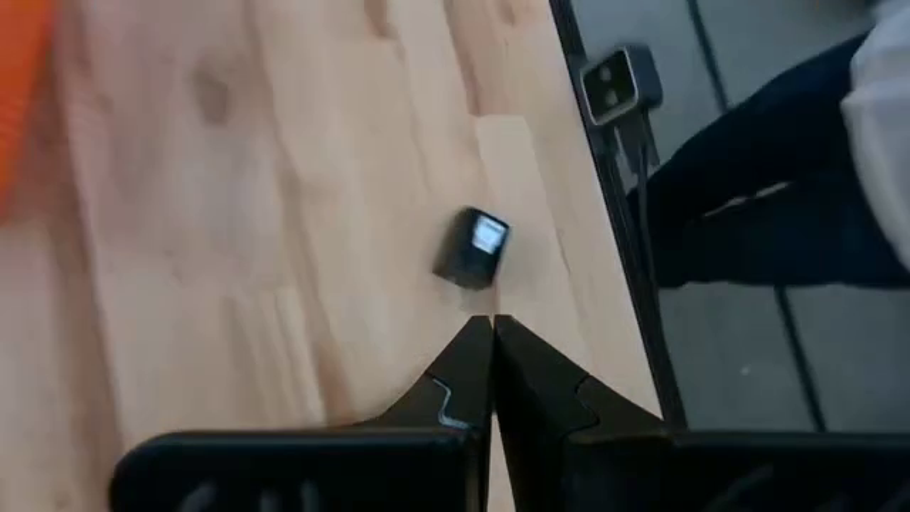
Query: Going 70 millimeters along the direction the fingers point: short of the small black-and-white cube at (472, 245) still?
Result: Yes
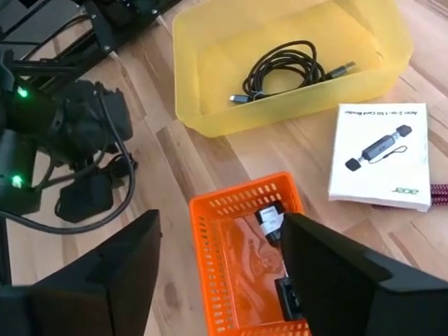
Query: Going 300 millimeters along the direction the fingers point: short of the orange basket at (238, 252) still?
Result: No
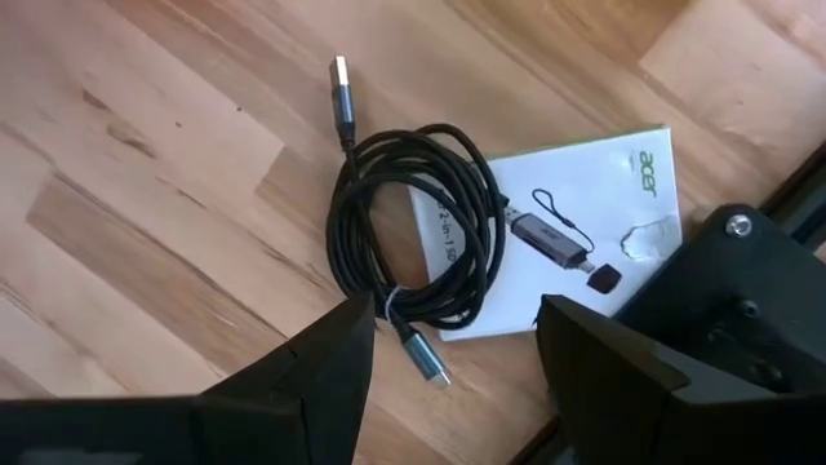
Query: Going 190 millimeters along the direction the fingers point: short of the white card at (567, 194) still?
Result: No
